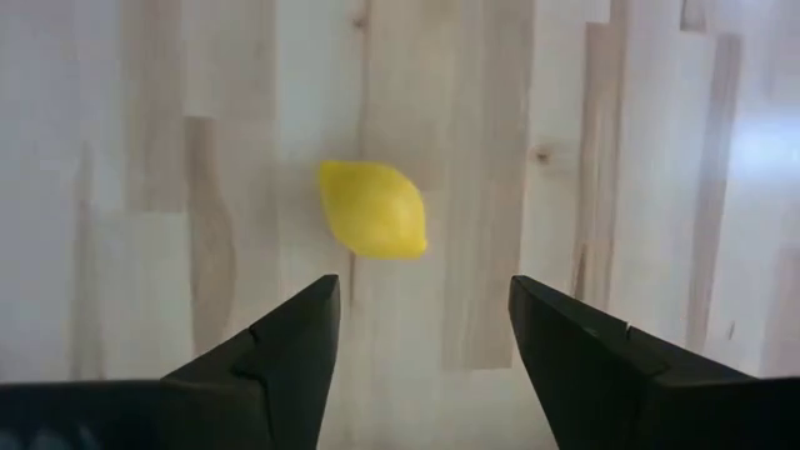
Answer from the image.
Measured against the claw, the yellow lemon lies left.
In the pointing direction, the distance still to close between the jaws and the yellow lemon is 7.7 centimetres.
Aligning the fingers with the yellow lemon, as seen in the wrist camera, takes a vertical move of 0.4 centimetres up.
